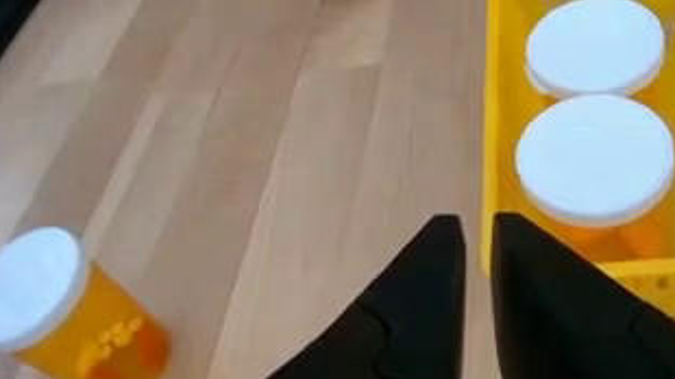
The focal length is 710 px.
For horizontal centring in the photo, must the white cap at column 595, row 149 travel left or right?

Left

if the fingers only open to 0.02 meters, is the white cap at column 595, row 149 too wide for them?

Yes

